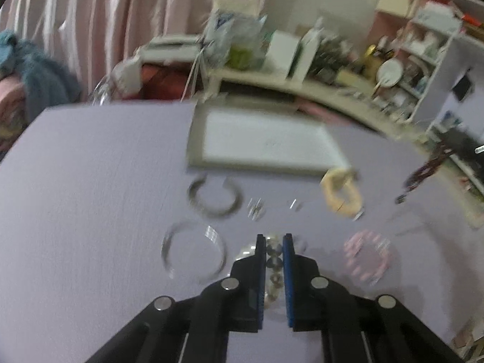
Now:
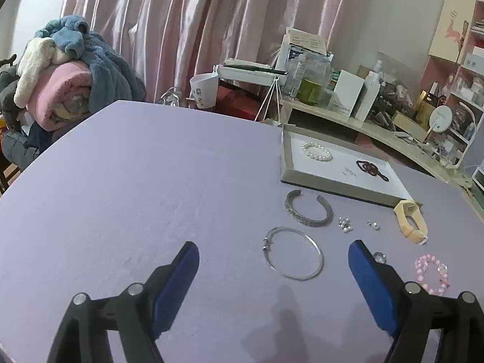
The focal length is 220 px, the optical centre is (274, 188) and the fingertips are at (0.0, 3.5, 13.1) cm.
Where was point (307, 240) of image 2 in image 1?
[209, 233]
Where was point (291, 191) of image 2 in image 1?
[193, 182]
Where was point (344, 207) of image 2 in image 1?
[259, 186]
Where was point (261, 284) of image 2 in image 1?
[155, 292]
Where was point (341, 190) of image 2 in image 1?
[259, 168]
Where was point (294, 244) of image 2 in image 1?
[195, 240]
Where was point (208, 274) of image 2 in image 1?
[99, 285]
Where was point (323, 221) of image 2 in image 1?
[229, 209]
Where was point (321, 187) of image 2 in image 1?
[235, 167]
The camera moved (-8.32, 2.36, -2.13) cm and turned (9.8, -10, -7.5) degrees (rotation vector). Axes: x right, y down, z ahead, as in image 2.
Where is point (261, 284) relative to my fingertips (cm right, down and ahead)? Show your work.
Match in image 1: (155, 292)
Lens distortion: too large to triangulate
Depth ≈ 20.0 cm
Right of the camera ≈ -1.3 cm
Down from the camera ≈ 9.4 cm
From the fingertips = (right, down, depth) − fingertips = (-1.3, 9.4, 20.0) − (0.0, 3.5, 13.1) = (-1.3, 5.9, 6.9) cm
Between the fingers? no
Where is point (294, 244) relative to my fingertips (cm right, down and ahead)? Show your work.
Match in image 1: (195, 240)
Lens distortion: too large to triangulate
Depth ≈ 25.2 cm
Right of the camera ≈ 2.3 cm
Down from the camera ≈ 6.7 cm
From the fingertips = (right, down, depth) − fingertips = (2.3, 6.7, 25.2) − (0.0, 3.5, 13.1) = (2.3, 3.2, 12.1) cm
Between the fingers? no
